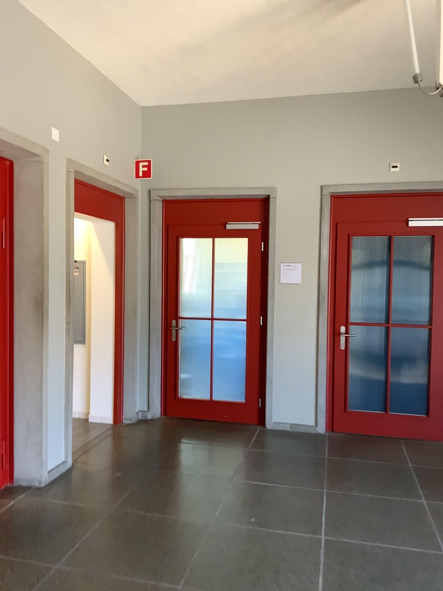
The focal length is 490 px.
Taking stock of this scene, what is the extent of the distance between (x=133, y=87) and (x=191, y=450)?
3444 millimetres

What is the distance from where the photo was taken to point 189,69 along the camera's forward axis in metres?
4.20

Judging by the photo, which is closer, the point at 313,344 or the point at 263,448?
the point at 263,448

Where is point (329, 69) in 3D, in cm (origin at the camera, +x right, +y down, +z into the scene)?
(93, -186, 415)

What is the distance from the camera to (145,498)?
3.39 m

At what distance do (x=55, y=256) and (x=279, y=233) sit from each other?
2268mm

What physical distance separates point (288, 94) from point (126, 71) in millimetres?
1612

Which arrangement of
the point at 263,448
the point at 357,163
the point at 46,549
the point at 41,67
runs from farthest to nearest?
1. the point at 357,163
2. the point at 263,448
3. the point at 41,67
4. the point at 46,549

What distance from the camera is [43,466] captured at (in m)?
3.63

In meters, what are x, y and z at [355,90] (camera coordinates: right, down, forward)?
(1.29, -1.91, 4.69)

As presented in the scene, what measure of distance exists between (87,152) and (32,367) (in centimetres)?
184

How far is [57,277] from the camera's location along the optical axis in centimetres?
378

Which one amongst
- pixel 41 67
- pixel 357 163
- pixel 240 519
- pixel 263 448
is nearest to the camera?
pixel 240 519

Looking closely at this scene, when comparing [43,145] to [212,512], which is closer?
[212,512]

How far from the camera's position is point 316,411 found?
494cm

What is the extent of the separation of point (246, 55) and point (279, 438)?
3.42 metres

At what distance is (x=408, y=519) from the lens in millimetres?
3189

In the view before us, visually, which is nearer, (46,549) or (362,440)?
(46,549)

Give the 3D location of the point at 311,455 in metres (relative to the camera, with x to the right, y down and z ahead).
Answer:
(0.80, 1.45, 4.29)

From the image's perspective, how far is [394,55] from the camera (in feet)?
12.6

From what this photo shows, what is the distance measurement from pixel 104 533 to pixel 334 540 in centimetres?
138

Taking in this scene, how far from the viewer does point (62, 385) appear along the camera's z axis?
12.6 feet

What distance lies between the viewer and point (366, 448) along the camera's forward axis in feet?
14.8
